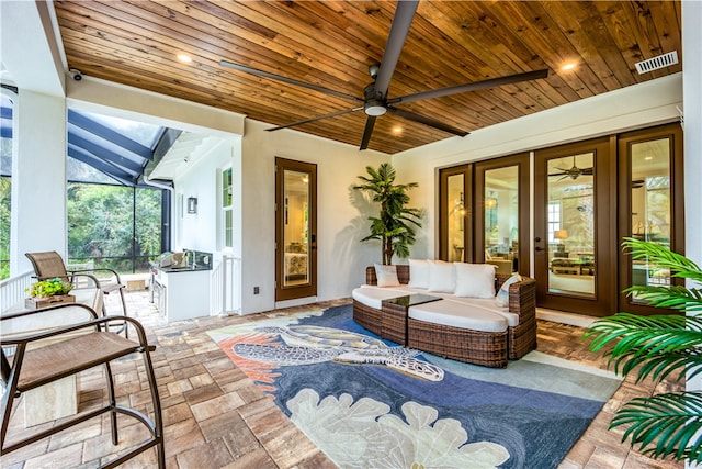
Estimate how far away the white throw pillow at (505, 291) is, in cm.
317.8
